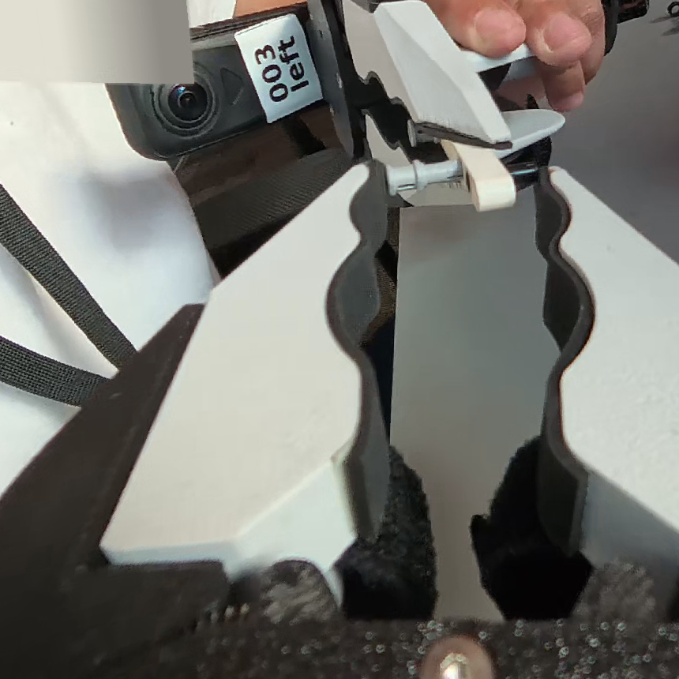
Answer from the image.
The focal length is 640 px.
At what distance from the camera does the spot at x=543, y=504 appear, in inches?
~3.1 in
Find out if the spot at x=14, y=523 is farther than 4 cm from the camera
Yes
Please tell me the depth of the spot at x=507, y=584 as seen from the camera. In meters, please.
~0.173 m
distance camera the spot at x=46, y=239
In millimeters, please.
~282 mm
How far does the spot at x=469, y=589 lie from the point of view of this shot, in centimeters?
~17.8 cm
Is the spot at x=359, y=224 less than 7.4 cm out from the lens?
No
